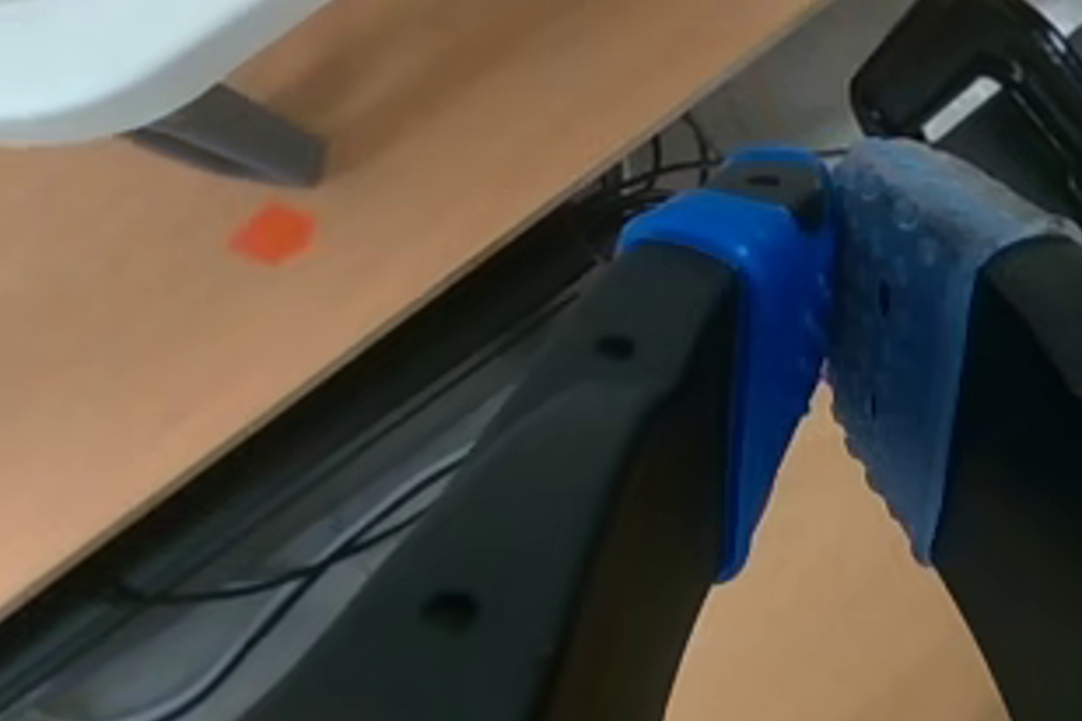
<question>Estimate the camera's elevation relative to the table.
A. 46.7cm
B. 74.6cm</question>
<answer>A</answer>
